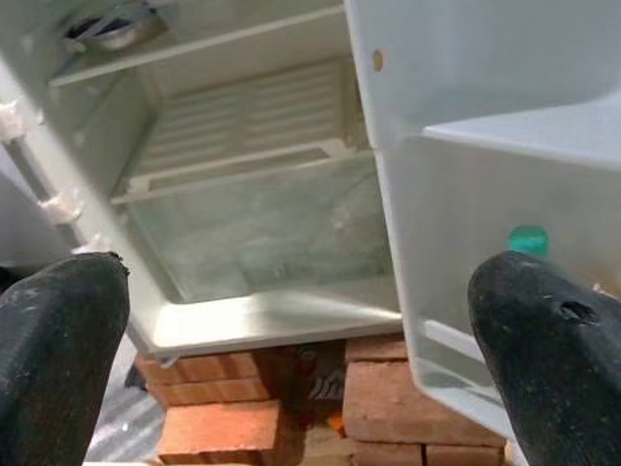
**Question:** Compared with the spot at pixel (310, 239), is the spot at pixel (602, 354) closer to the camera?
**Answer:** yes

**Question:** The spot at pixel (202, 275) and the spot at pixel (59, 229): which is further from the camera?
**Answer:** The spot at pixel (202, 275) is further.

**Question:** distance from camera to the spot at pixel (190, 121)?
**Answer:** That's 31.8 inches.

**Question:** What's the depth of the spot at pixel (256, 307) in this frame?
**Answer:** About 32.2 inches from the camera.

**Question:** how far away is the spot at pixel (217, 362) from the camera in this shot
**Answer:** 32.9 inches or so.

